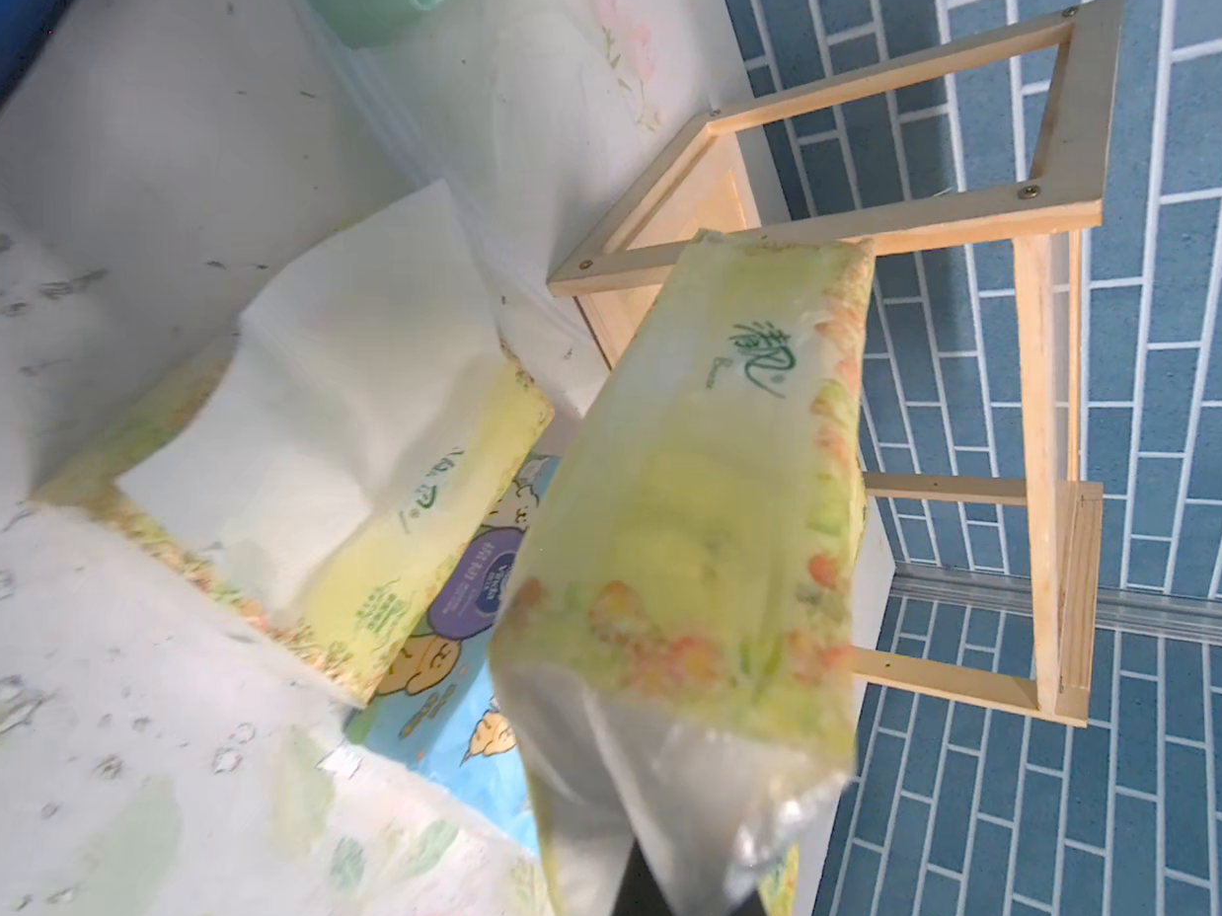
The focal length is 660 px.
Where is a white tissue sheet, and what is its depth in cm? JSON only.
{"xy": [365, 361], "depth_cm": 20.2}
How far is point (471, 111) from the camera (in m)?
0.28
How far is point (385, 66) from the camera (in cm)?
25.2
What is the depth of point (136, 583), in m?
0.20
